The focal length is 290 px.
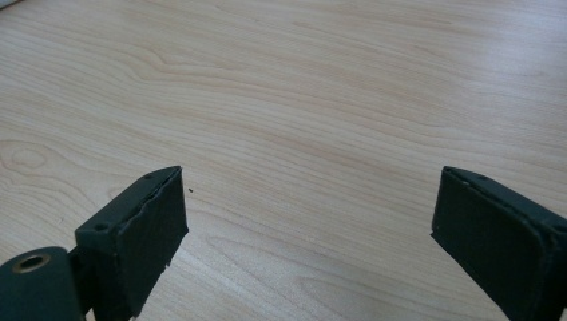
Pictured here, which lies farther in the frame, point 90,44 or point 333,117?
point 90,44

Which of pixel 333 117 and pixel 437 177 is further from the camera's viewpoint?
pixel 333 117

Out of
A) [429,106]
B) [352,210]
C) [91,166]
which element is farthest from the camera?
[429,106]

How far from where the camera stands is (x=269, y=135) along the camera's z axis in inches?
7.37

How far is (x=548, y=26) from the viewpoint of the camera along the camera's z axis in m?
0.266

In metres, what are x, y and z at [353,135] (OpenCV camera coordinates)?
(0.045, -0.016, 0.185)

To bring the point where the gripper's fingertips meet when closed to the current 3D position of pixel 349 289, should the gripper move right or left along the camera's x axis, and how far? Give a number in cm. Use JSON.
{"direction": "right", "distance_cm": 2.1}

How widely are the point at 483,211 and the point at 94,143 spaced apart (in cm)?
20.8

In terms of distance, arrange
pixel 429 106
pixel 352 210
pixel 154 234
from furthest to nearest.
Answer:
pixel 429 106 > pixel 352 210 > pixel 154 234

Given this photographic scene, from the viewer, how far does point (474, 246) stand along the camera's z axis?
0.256 ft

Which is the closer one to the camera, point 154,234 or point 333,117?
point 154,234

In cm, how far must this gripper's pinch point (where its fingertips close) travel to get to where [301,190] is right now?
5.0

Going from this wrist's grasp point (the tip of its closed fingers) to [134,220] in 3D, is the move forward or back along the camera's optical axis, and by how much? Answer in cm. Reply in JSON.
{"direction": "back", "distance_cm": 4.6}

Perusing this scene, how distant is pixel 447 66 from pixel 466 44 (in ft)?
0.136

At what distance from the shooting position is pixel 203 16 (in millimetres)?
293

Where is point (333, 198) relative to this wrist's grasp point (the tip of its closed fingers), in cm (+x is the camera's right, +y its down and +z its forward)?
(1.9, 1.4, 4.5)

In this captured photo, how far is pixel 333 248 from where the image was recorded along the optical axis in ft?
0.459

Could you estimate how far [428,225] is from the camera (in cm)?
14.6

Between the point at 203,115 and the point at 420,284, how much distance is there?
16.1 centimetres

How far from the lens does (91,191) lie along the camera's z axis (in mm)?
163

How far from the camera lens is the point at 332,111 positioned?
0.200 m

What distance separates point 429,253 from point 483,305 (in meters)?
0.028

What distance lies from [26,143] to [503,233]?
25.1cm

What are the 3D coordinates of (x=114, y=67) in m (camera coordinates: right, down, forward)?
(-0.140, -0.077, 0.240)

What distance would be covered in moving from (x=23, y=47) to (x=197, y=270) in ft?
0.920

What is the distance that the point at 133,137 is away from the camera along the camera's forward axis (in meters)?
0.189

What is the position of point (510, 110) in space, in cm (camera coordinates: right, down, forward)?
(15.5, -3.4, 19.7)
